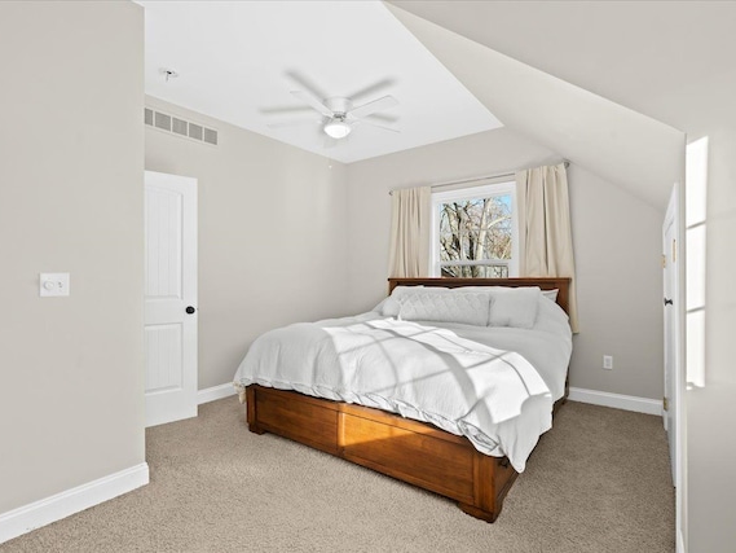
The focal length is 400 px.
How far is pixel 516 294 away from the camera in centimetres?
350

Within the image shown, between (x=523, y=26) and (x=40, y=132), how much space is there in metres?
2.21

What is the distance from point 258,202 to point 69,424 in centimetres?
272

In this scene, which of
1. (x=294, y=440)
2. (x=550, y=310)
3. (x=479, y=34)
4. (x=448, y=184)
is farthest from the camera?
(x=448, y=184)

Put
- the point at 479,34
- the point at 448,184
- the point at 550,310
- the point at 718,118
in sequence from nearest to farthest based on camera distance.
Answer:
the point at 718,118, the point at 479,34, the point at 550,310, the point at 448,184

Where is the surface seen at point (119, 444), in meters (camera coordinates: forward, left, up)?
(2.13, 1.37, -0.93)

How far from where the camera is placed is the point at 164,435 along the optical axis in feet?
9.46

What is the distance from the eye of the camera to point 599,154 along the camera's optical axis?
2675 millimetres

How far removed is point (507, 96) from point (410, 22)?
80 centimetres

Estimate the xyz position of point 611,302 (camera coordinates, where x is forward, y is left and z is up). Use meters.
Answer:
(3.58, -2.14, -0.23)

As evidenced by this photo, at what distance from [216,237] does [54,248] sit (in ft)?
6.21

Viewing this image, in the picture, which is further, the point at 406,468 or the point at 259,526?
the point at 406,468

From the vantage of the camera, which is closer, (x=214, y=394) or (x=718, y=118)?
(x=718, y=118)

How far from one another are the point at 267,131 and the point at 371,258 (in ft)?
6.41

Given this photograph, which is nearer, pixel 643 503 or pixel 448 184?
pixel 643 503

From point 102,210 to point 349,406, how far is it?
5.81 feet

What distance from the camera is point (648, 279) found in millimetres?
3415

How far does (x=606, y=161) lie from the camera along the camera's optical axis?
2.73 m

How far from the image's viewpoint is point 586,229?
12.1 ft

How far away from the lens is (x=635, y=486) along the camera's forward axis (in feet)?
7.33

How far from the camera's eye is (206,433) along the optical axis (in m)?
2.93

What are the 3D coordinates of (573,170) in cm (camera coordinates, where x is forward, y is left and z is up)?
(373, -189, 98)

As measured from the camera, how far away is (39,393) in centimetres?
184
